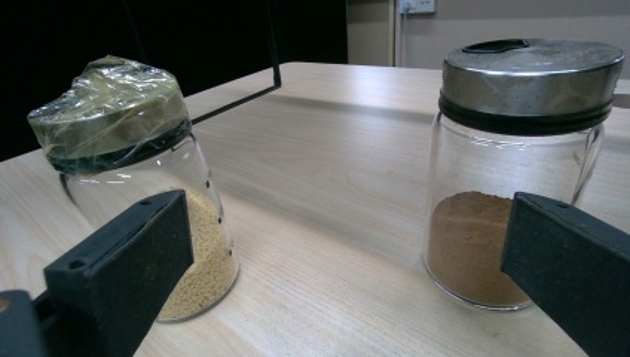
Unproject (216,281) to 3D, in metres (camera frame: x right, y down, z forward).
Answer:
(-0.050, 0.052, 0.164)

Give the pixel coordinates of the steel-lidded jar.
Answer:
(522, 165)

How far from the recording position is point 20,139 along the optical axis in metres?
0.916

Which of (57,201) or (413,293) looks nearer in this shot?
(413,293)

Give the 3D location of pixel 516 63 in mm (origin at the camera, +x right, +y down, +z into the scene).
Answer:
(67, -38, 106)

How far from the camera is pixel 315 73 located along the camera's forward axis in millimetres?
571

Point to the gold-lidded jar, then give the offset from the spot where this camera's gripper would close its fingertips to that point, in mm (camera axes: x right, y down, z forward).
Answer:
(140,185), offset (-77, -4, 13)

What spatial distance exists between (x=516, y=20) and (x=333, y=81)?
4.086ft

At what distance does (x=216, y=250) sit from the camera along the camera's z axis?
0.161m

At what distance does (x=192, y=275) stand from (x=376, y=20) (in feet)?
5.925

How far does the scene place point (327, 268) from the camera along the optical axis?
0.182 m

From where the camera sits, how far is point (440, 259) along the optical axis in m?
0.156

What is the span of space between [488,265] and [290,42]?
128.4cm

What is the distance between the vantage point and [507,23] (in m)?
1.353

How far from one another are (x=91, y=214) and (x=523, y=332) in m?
0.188

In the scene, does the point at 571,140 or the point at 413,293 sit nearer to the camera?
the point at 571,140

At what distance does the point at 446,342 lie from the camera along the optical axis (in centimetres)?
13.8

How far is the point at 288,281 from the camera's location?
0.176 metres
